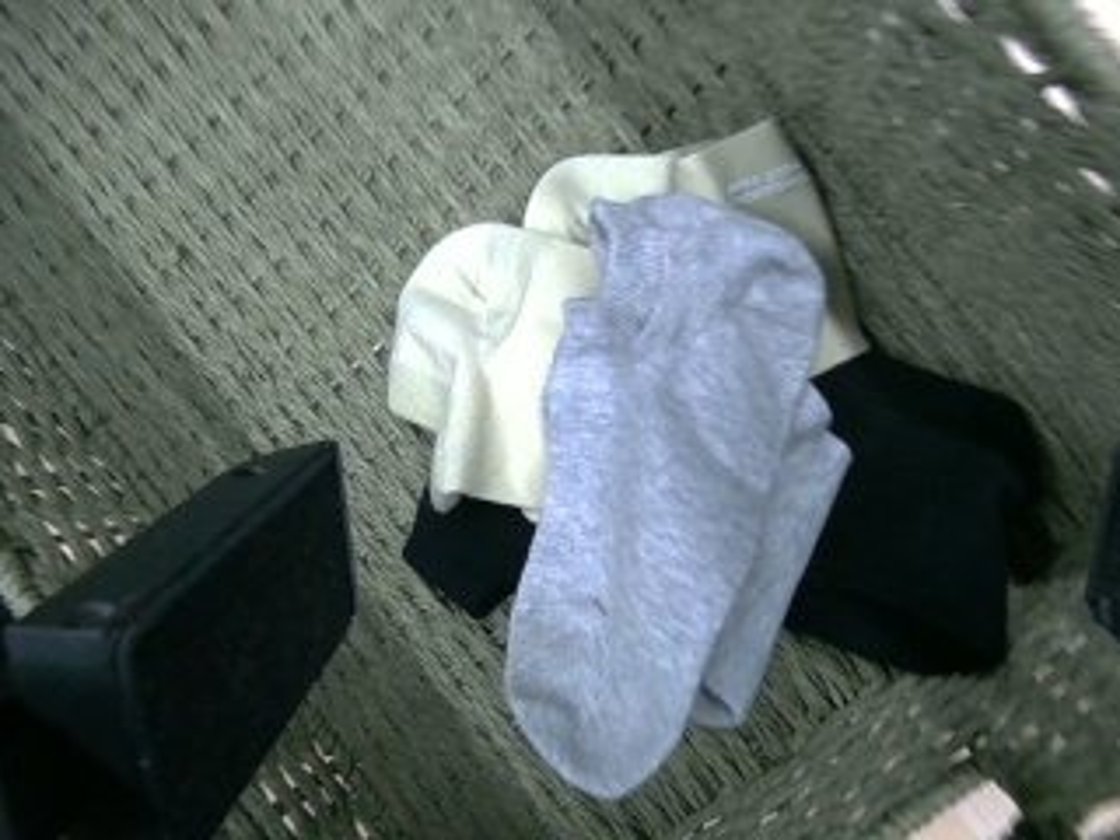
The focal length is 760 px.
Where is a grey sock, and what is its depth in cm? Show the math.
Pixel: (677, 383)
Edges: (570, 781), (725, 206)
Apparent size = √((725 - 570)² + (781 - 206)²) = 596 px
Physical size ≈ 14.7 cm
Distance = focal length × physical size / apparent size = 760 × 14.7 / 596 = 18.7 cm
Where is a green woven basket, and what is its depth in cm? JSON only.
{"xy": [204, 162], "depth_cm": 26.3}
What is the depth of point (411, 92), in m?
0.26
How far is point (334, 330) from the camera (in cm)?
25.7
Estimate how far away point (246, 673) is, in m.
0.07
